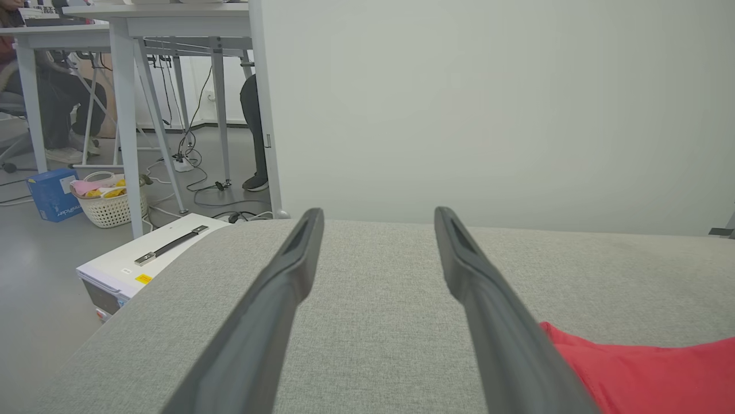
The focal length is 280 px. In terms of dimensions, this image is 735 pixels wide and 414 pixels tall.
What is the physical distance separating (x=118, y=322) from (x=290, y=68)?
0.47 metres

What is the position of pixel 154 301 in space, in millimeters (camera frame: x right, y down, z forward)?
(-247, 121, 319)

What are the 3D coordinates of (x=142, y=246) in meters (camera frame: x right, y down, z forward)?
(-0.592, 0.129, 0.723)

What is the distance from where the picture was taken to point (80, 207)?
1203 mm

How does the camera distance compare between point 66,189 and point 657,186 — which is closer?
point 657,186

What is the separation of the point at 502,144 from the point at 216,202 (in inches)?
51.70

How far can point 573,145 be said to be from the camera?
22.51 inches

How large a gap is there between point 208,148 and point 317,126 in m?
2.02

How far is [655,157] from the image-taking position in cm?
57.6

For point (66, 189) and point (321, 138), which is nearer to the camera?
point (321, 138)

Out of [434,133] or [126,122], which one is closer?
[434,133]

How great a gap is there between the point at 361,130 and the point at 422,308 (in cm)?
38.1

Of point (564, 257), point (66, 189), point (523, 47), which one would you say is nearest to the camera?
point (564, 257)

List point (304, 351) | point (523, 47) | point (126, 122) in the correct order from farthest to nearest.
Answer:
point (126, 122), point (523, 47), point (304, 351)

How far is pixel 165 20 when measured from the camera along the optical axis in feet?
2.23

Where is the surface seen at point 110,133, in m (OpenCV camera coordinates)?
(-1.983, -0.497, 2.099)

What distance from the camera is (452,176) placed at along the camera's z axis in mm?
605

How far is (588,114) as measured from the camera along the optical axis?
1.794 ft

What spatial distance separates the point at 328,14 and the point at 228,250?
17.16 inches

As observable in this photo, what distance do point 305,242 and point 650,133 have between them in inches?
30.90

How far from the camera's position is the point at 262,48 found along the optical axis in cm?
52.1

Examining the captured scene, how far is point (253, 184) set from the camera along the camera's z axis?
1537mm

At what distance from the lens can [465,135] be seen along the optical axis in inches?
22.47
